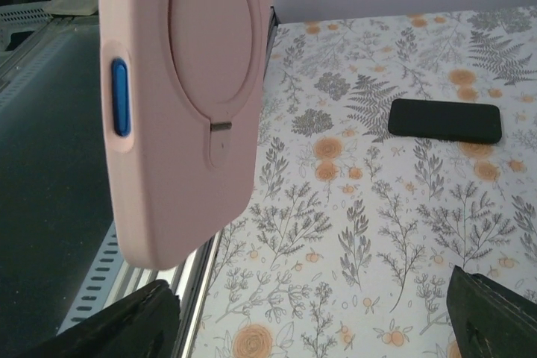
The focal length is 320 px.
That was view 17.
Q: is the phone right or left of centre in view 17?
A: Right
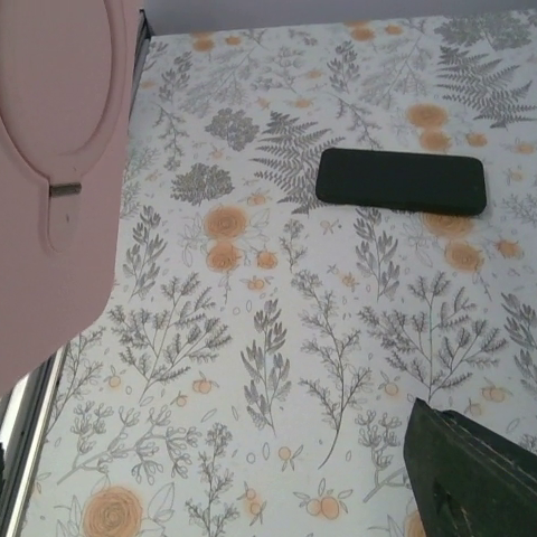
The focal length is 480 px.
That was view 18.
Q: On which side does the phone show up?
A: Right
